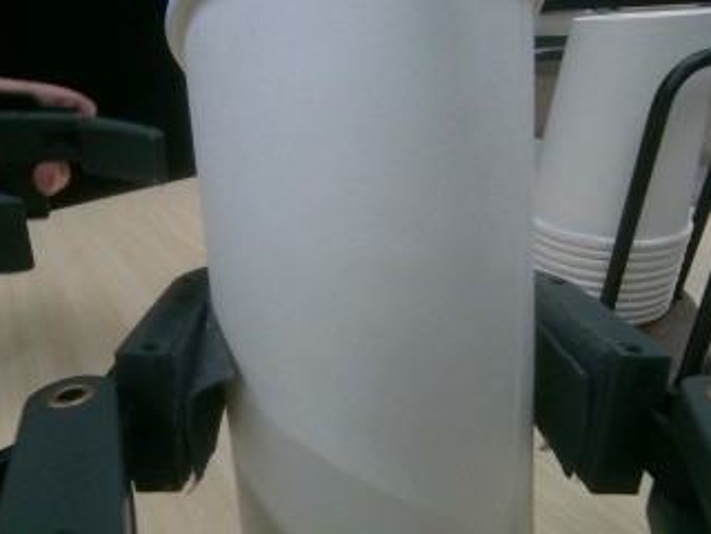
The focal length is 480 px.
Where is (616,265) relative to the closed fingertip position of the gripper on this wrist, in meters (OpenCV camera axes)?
(0.108, -0.007, 0.097)

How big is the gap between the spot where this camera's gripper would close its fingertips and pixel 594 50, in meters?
0.160

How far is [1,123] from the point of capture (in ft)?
0.632

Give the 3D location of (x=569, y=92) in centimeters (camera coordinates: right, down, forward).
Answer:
(9.2, -7.5, 21.4)

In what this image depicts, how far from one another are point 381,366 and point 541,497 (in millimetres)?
144

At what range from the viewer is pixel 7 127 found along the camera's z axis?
0.194 metres

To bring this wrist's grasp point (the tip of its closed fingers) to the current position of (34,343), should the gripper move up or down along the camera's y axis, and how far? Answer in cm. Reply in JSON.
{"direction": "down", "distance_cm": 3.8}

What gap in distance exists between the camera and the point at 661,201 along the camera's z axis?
8.29 inches

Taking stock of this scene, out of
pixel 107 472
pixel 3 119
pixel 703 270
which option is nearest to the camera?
pixel 107 472

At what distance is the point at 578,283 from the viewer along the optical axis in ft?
0.759

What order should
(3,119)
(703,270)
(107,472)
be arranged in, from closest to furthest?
(107,472) → (3,119) → (703,270)

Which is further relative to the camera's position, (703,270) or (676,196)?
(703,270)

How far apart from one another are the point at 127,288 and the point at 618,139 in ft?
0.963

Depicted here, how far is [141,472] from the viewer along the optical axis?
0.064m

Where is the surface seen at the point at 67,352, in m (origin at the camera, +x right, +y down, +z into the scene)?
(-0.161, 0.048, 0.258)

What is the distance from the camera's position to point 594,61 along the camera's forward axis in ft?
0.661

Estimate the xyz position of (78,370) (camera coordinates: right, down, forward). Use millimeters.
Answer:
(-145, 54, 243)

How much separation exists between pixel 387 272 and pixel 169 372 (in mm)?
30

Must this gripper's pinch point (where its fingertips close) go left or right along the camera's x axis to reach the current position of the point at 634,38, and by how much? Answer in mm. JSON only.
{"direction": "right", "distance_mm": 105}

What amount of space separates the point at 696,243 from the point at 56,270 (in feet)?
1.319

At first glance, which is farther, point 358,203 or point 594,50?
point 594,50

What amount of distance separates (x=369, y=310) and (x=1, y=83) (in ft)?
0.784

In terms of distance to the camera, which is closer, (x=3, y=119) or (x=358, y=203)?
(x=358, y=203)

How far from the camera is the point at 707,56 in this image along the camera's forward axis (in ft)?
0.575

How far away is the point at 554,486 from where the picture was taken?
17.5cm

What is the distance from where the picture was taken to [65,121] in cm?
20.2

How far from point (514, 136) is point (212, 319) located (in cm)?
5.0
